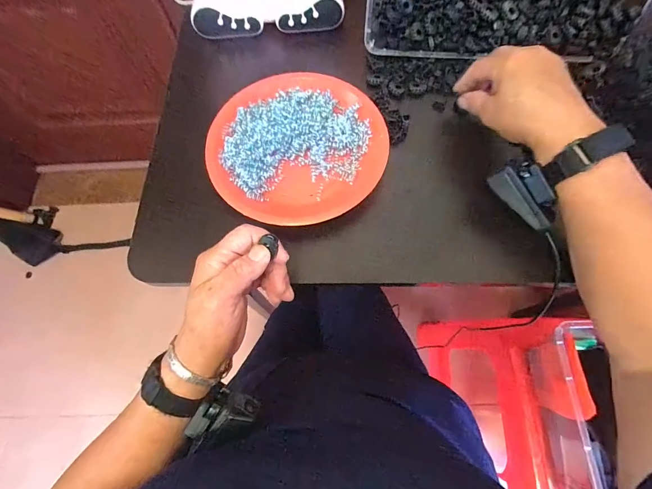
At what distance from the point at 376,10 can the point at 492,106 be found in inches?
7.36

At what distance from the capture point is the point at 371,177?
1.153 ft

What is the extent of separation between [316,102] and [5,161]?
4.342 feet

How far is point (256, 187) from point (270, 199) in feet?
0.068

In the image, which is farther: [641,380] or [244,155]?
[244,155]

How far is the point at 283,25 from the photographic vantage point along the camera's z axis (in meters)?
0.440

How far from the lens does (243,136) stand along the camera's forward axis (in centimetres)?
36.3

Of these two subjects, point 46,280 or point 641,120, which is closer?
point 641,120

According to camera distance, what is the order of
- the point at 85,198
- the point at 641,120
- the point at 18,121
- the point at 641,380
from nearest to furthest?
the point at 641,380
the point at 641,120
the point at 18,121
the point at 85,198

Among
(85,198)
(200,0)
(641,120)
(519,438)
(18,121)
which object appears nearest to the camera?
(641,120)

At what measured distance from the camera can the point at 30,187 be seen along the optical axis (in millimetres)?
1240

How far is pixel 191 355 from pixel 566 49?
20.22 inches

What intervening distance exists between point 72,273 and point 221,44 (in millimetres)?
1180

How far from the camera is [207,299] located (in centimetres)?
24.2

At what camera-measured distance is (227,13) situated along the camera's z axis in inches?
16.76

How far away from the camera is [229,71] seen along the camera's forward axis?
1.551 feet

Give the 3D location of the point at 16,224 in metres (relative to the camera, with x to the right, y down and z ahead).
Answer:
(-1.102, -0.071, 1.180)

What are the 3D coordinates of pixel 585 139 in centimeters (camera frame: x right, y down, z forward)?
(21.1, -8.5, 27.0)

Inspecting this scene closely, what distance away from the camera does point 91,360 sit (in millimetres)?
1331

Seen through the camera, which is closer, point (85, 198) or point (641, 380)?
point (641, 380)

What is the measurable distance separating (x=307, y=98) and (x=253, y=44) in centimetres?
14.8

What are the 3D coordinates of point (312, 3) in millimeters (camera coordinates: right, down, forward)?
(-17, -305, 420)

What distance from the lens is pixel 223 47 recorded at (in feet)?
1.481
